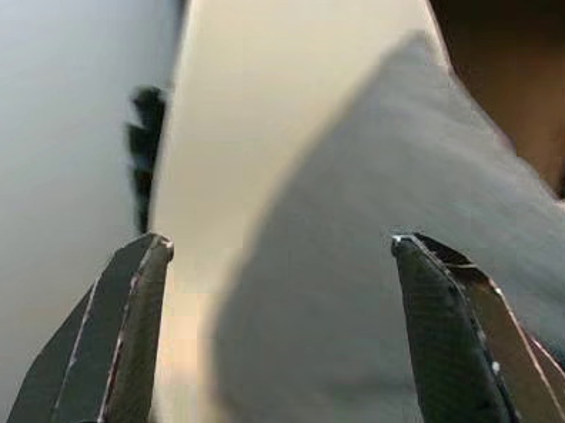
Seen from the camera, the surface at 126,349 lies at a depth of 7.7cm.
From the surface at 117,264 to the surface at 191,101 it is 43.8cm.
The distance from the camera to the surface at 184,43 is 49.4cm.
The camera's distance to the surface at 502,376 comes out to 7.4cm.
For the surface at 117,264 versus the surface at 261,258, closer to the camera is the surface at 117,264.
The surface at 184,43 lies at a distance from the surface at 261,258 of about 19.9cm.
